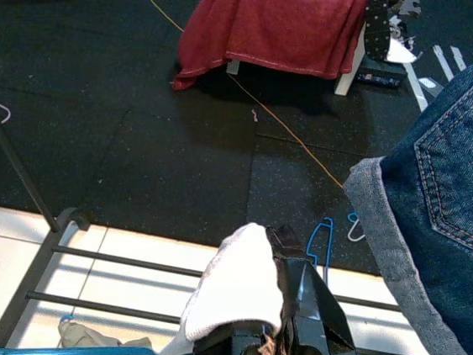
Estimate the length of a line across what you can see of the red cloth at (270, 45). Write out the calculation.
Actual size: about 62.3 cm
Endpoints: (179, 45), (356, 45)
Size in the image = 356 - 179 = 177 px
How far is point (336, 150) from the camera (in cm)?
121.3
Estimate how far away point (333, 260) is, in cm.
95.4
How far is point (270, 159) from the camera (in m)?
1.149
